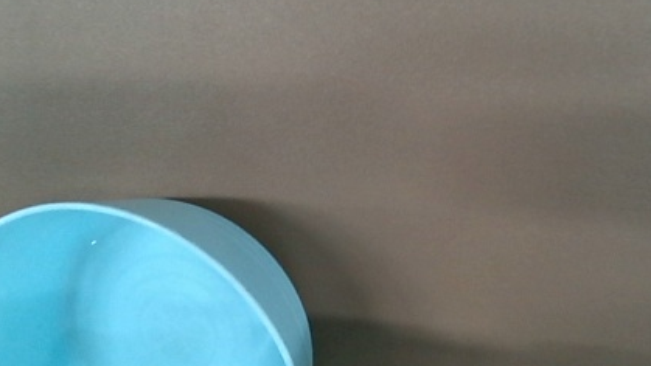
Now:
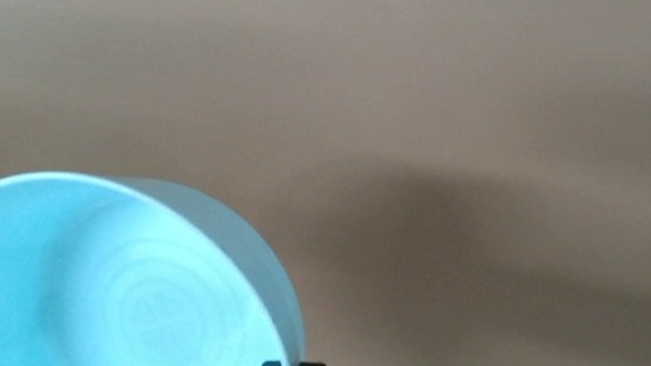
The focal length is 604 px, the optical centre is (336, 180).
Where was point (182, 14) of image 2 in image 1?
out of view
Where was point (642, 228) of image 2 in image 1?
out of view
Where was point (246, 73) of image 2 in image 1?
out of view
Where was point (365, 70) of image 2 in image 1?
out of view
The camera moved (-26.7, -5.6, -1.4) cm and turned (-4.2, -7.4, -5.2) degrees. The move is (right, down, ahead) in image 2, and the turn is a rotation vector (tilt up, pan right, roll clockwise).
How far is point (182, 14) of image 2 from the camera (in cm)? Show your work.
Match in image 1: out of view, so can't triangulate
Estimated depth ≈ 30.4 cm
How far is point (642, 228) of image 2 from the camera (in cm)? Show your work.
Match in image 1: out of view, so can't triangulate
Estimated depth ≈ 25.3 cm
